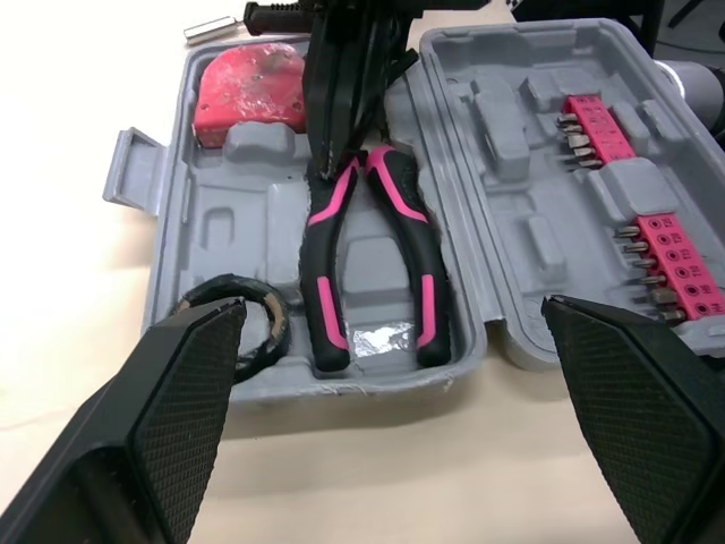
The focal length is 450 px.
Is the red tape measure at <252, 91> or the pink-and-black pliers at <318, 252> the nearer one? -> The pink-and-black pliers.
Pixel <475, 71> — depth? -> 24.9 cm.
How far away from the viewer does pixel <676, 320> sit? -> 16.3 cm.
